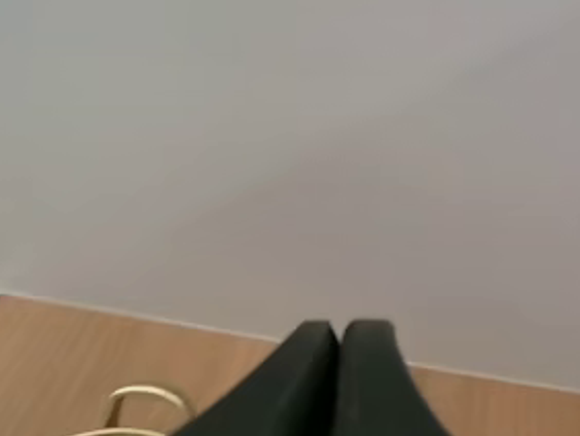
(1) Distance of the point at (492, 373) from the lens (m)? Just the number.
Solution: 0.533
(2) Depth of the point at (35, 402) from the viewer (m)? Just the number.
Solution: 0.593
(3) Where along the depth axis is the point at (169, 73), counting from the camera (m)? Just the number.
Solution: 0.429
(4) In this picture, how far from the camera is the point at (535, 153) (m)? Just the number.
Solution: 0.383
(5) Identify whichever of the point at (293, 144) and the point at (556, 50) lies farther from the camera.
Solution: point at (293, 144)
